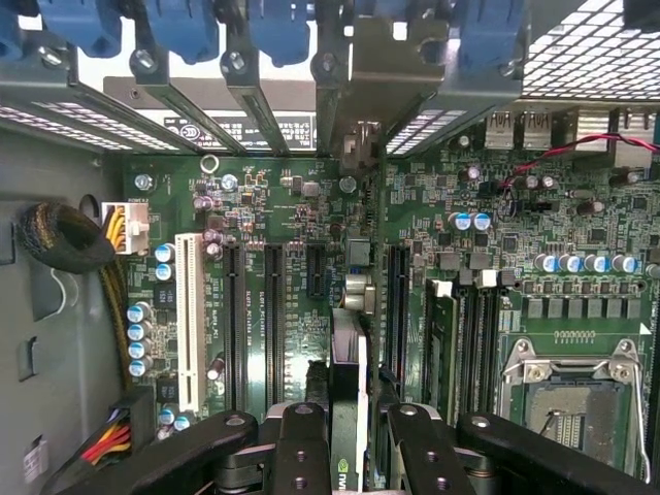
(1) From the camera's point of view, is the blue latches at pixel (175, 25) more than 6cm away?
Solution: Yes
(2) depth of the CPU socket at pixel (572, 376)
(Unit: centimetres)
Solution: Approx. 21.2cm
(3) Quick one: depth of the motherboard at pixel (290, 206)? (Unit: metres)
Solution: Approx. 0.201m
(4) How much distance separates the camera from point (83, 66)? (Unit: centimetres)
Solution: Approx. 9.0cm
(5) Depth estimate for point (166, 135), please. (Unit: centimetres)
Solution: Approx. 15.3cm
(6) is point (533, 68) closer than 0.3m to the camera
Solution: Yes
